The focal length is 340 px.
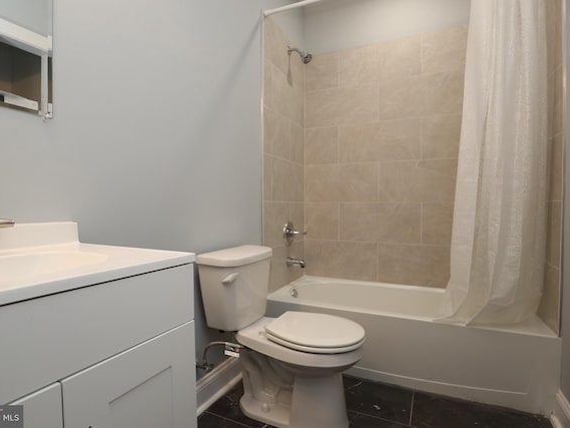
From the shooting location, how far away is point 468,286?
1657mm

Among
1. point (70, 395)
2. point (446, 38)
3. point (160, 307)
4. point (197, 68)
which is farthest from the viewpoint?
point (446, 38)

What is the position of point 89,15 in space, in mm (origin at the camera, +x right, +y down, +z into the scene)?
(-622, -631, 1068)

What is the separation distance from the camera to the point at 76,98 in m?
1.03

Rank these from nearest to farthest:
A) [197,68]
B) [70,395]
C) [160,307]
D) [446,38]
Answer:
[70,395], [160,307], [197,68], [446,38]

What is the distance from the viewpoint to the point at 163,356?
77cm

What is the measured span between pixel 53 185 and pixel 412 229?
6.88ft

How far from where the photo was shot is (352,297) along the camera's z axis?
2456mm

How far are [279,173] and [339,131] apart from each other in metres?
0.62

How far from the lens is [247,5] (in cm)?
193

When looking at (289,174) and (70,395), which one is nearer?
(70,395)

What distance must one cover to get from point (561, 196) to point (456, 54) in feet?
4.00

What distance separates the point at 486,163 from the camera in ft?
5.34

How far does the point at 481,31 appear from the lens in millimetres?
1674

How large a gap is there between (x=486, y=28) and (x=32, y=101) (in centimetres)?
190

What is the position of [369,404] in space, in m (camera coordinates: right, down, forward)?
(0.40, 0.90, 1.63)

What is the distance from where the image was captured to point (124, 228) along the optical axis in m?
1.20

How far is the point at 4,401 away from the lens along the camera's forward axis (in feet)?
1.60

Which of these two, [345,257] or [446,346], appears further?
[345,257]

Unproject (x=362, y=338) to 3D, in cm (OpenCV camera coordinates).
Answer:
(31, 50, 139)

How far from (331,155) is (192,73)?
1.33 meters

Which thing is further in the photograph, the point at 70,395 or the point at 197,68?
the point at 197,68

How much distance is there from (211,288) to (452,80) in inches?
78.1
